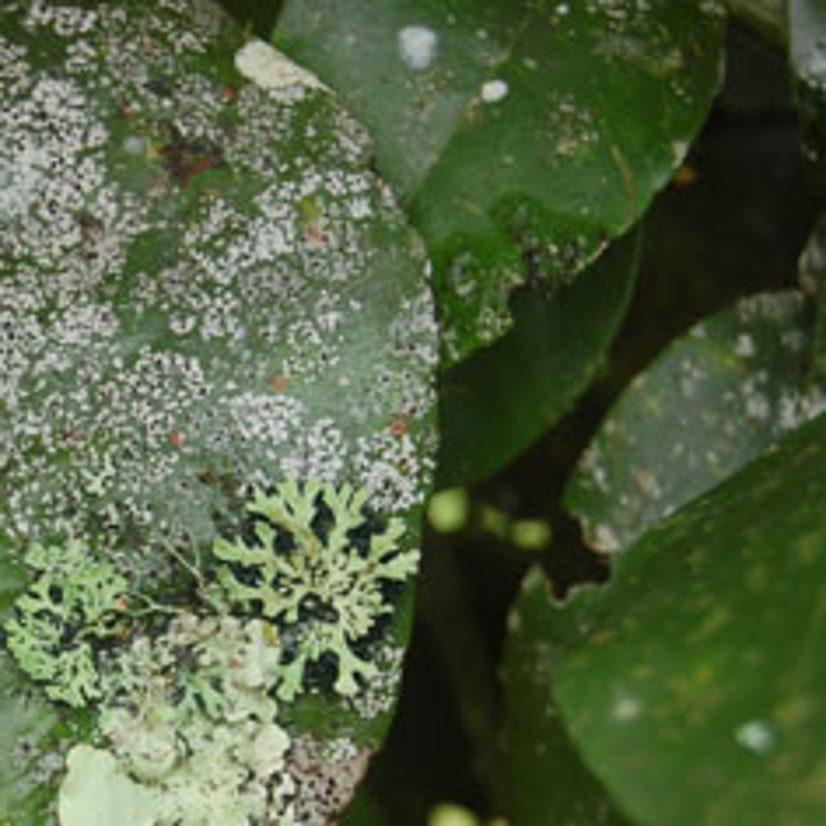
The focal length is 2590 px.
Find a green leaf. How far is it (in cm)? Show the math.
Pixel: (533, 369)
Endpoints: (435, 481), (638, 232)
Size in pixels = √((638 − 435)² + (481 − 232)²) = 321 px
Actual size ≈ 2.1 cm
Distance from the camera = focal length × actual size ÷ size in pixels = 2590 × 2.1 ÷ 321 = 16.9 cm
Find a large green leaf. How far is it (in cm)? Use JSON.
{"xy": [705, 414], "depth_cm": 17.1}
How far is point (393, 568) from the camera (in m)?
0.149
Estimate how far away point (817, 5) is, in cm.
16.2
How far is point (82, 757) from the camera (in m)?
0.146
